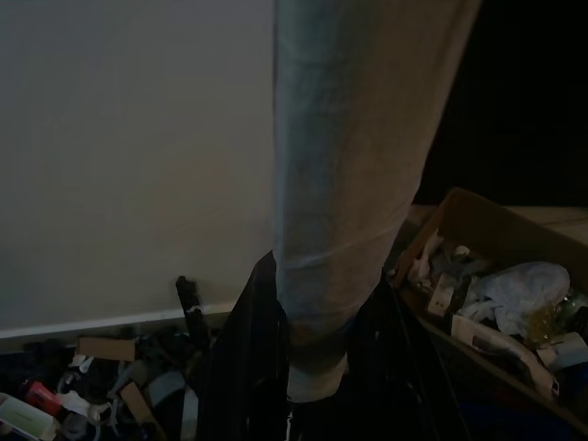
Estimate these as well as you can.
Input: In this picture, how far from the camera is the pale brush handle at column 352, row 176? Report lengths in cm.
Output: 6.7cm
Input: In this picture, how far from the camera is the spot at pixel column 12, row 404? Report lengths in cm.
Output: 62.1cm
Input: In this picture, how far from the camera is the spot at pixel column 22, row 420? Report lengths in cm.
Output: 61.1cm
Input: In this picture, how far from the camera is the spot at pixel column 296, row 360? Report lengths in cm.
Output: 8.2cm
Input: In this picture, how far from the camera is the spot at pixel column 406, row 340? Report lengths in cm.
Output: 6.5cm
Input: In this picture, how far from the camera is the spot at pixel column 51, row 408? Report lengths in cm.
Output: 63.1cm
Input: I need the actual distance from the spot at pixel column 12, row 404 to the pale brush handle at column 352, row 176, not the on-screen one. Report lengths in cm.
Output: 79.1cm
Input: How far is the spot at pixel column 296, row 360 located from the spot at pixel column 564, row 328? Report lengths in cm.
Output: 63.3cm
